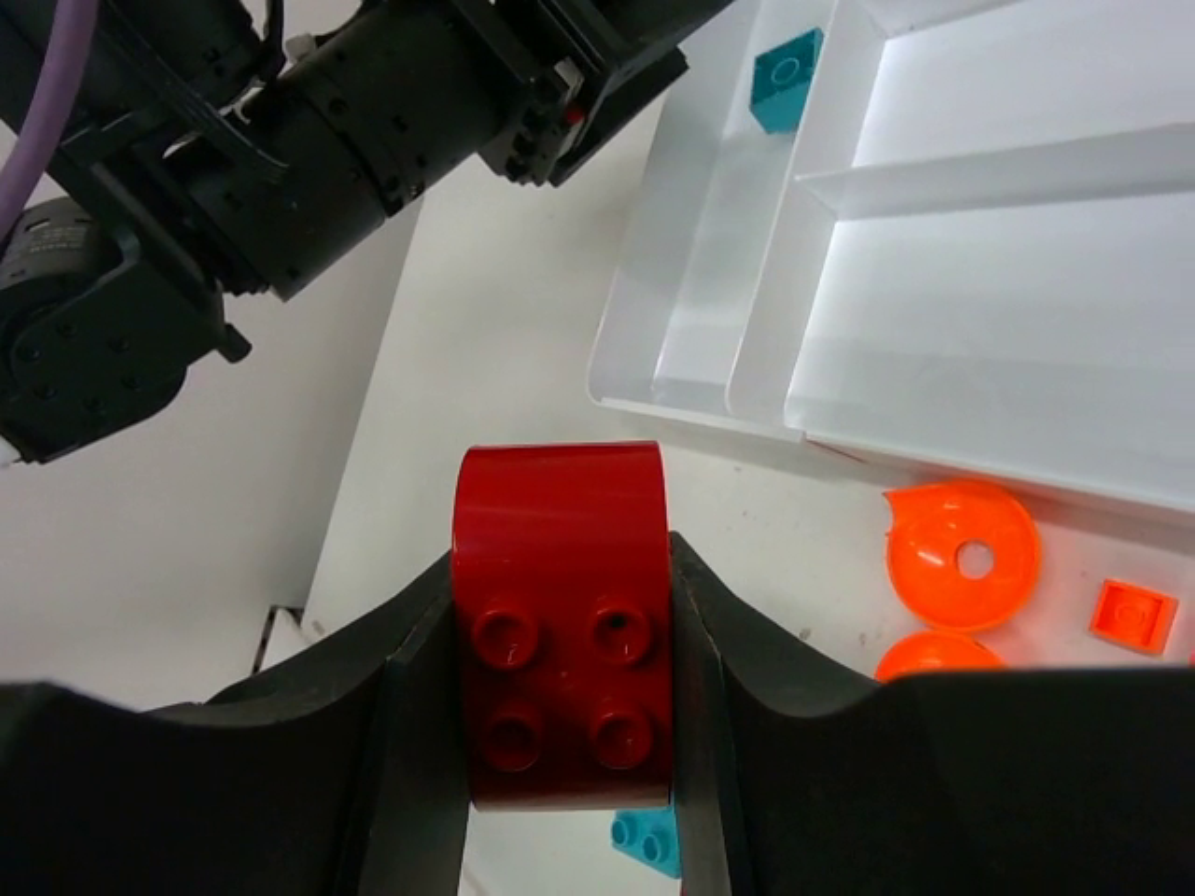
Estimate the width of the translucent orange round lego seen at column 947, row 523: is it below 2.6 centimetres? (yes/no)

no

To sit in the horizontal centre of the image, should the translucent orange round lego seen at column 947, row 523 move right or left?

left

How far should the translucent orange round lego seen at column 947, row 523 move left/right, up/down and forward/back, in the camera's frame, to reach where the white tray seen at column 977, row 206 is?

right by 2.3 centimetres, then up by 11.1 centimetres, then forward by 2.4 centimetres

